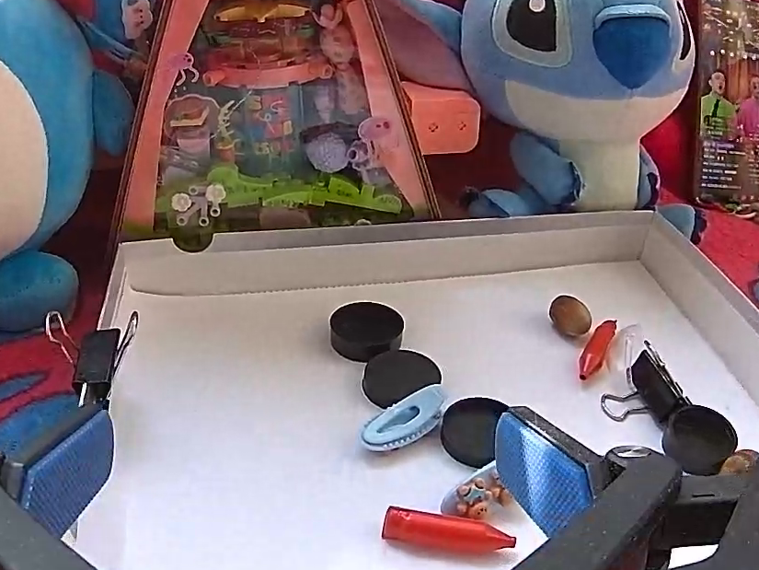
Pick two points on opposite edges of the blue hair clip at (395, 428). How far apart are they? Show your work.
Real size ~ 3.7 cm
Opposite edges: (364, 447), (446, 398)
Apparent size = sqrt((446 - 364)**2 + (447 - 398)**2) = 96 px
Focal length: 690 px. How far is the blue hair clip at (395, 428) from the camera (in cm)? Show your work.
Depth = focal length * real size / apparent size = 690 * 3.7 / 96 = 26.6 cm
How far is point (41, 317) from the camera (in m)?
0.316
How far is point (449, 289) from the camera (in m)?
0.347
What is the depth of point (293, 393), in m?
0.282
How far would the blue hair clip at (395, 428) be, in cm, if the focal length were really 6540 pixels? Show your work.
Depth = focal length * real size / apparent size = 6540 * 3.7 / 96 = 252.1 cm
